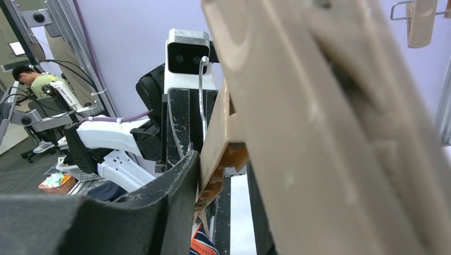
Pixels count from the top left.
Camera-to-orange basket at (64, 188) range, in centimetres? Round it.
209 centimetres.
